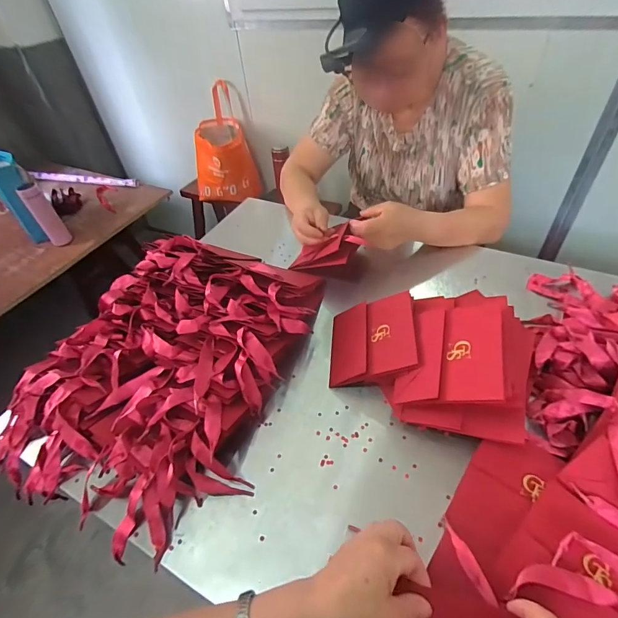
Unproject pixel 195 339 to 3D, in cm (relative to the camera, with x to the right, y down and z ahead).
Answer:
(-17.7, 4.8, 58.0)

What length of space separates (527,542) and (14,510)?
1414 mm

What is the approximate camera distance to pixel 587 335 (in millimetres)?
508

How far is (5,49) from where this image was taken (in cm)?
165.2

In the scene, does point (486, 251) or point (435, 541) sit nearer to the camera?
point (435, 541)

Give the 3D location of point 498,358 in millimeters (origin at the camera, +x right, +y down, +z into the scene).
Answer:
(227, 60, 444)

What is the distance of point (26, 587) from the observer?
111.6 cm

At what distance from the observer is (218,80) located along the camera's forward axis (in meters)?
1.395

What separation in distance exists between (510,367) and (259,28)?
53.76 inches

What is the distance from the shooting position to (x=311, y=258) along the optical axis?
0.715 metres

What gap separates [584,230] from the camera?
4.468ft

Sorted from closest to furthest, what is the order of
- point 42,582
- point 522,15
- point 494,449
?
point 494,449
point 522,15
point 42,582

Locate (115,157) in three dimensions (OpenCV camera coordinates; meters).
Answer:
(-1.088, -0.854, 2.071)

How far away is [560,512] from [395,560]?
0.661ft

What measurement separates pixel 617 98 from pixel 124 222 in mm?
1593

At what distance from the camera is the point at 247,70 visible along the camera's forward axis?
1.342 m

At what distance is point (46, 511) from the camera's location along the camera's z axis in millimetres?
1190

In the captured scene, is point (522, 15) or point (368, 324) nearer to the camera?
point (368, 324)

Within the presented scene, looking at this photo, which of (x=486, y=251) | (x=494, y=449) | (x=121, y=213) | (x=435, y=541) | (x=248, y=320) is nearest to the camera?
(x=435, y=541)

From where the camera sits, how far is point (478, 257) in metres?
0.725

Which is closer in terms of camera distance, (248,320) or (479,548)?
(479,548)

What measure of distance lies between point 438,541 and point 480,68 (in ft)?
2.723

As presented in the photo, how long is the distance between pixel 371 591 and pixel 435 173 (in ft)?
2.674
